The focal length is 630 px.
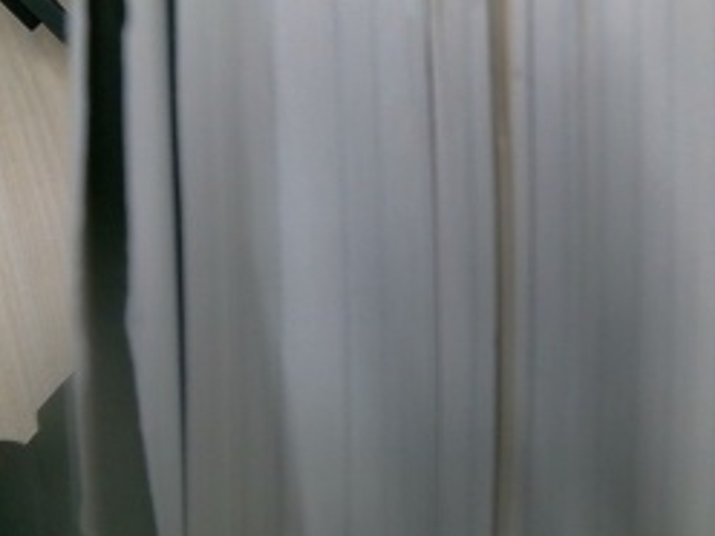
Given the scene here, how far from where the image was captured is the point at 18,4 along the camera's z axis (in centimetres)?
21.1

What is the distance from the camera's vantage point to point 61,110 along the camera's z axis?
240mm

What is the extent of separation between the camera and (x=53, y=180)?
0.239 m

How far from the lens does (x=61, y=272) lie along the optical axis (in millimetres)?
237

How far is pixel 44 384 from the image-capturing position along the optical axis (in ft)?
0.771

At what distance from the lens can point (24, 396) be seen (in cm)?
23.4

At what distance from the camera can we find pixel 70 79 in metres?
0.240
